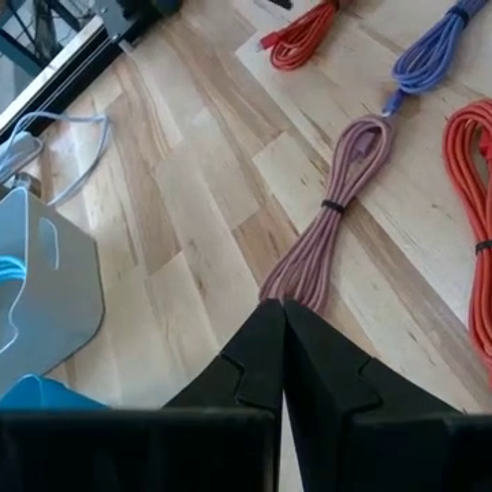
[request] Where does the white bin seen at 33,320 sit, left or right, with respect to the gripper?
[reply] Left.
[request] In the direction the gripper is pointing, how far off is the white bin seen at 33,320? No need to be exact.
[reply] About 20 cm, forward only.
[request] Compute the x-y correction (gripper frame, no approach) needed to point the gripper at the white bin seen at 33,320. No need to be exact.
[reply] Move the gripper 17 cm to the left and 11 cm down.
